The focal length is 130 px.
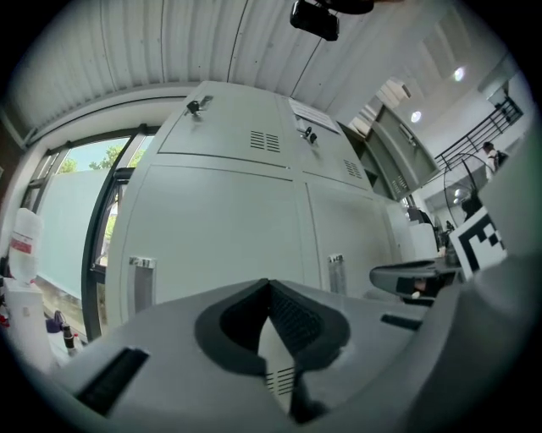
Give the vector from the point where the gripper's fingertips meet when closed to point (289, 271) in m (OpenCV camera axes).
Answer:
(0.021, 0.028, 0.066)

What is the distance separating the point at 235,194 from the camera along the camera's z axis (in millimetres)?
193

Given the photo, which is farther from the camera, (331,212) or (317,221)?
(331,212)

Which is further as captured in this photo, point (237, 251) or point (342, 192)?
point (342, 192)

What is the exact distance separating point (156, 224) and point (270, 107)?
43.9 cm

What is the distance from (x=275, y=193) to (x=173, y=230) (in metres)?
0.166

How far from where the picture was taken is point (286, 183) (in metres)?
0.233

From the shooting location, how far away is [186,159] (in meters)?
0.186

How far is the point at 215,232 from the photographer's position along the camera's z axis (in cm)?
16.3

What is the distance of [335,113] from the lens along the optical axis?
1161 mm

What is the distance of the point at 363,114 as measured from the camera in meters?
2.757

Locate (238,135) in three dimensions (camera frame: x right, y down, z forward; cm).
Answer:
(-6.6, -17.3, 24.3)

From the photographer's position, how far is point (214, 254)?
15.3cm

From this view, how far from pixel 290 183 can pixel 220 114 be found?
250 mm

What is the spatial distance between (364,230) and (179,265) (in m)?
0.366

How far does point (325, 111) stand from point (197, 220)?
6.436 feet

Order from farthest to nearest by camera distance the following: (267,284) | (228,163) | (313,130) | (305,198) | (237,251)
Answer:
(313,130) → (305,198) → (228,163) → (237,251) → (267,284)

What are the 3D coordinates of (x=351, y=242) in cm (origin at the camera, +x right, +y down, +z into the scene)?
(17.2, 5.5, 23.8)

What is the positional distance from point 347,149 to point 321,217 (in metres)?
0.357

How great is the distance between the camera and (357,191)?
314 millimetres

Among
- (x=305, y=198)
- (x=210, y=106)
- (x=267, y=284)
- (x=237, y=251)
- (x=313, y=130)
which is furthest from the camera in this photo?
(x=313, y=130)

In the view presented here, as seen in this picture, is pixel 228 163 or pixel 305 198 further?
pixel 305 198

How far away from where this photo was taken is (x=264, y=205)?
0.202 m

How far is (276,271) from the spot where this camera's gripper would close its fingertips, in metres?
0.065

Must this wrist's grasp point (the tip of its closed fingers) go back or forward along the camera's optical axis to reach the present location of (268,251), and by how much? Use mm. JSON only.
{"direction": "forward", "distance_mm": 68}

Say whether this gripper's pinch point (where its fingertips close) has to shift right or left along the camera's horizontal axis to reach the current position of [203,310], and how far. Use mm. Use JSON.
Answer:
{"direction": "left", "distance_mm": 43}

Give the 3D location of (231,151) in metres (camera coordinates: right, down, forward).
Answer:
(-0.071, -0.122, 0.221)
